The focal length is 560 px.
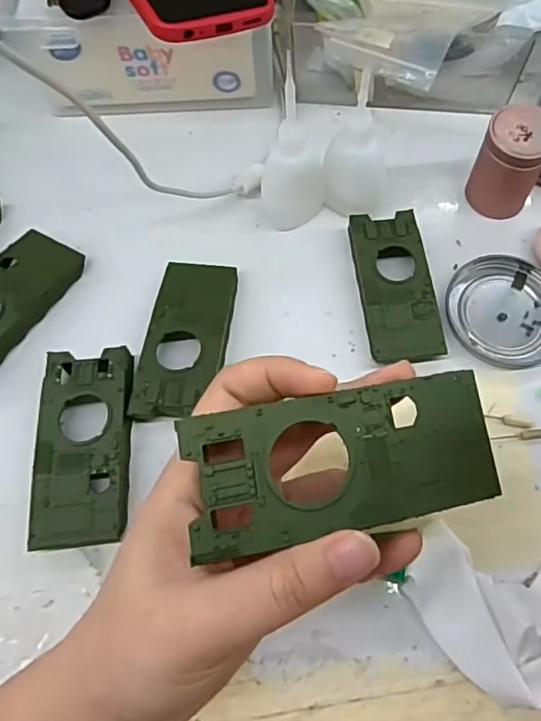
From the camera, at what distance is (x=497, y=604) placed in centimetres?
27.6

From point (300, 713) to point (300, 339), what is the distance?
0.20m

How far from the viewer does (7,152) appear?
0.44m

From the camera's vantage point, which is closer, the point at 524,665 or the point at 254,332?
the point at 524,665

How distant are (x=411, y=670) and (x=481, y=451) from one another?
0.492 ft

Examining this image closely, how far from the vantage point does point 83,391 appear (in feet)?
1.09

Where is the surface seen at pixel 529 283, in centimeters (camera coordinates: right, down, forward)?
(17.9, -5.3, 35.8)

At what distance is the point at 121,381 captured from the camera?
1.089ft

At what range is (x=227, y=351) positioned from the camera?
1.157 ft

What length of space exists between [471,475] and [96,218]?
1.053ft

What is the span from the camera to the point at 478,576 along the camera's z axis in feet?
0.96

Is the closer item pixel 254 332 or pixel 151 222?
pixel 254 332

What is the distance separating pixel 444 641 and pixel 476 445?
5.40 inches

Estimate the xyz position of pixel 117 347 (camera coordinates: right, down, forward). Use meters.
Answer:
(-0.087, -0.010, 0.342)

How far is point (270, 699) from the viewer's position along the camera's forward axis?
28.5 centimetres

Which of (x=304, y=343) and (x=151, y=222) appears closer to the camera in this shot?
(x=304, y=343)

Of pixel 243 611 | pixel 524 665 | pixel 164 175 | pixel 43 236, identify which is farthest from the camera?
pixel 164 175

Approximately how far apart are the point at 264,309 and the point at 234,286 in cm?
2.5

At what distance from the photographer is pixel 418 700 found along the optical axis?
27.8 cm

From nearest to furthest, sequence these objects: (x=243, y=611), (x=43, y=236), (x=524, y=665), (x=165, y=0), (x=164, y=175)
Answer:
(x=243, y=611), (x=524, y=665), (x=165, y=0), (x=43, y=236), (x=164, y=175)

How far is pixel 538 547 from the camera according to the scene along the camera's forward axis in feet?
0.98

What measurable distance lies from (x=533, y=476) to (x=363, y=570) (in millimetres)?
183

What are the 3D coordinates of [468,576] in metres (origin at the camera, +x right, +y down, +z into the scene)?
(0.103, 0.109, 0.285)
